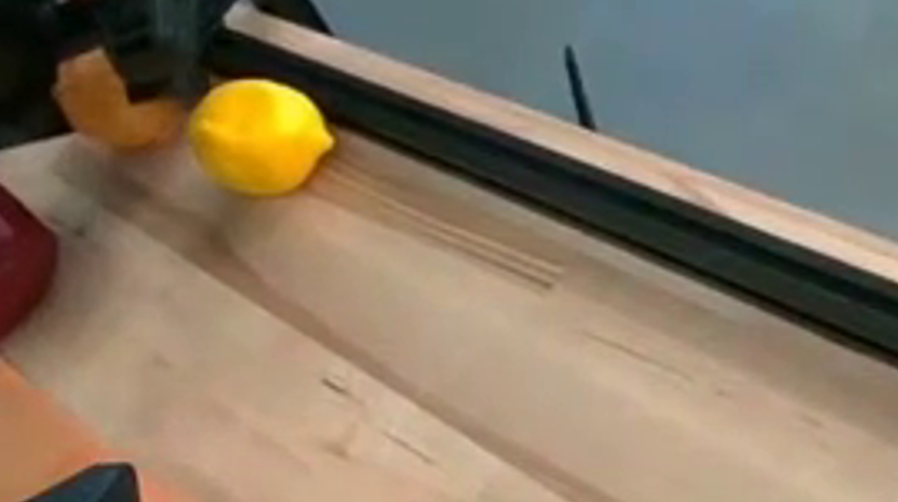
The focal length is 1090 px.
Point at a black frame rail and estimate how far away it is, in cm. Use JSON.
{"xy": [789, 254], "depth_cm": 38.6}
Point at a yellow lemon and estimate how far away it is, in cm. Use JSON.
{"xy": [257, 137], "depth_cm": 49.4}
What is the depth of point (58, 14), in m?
0.475
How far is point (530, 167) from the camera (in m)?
0.460
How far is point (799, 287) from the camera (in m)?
0.383
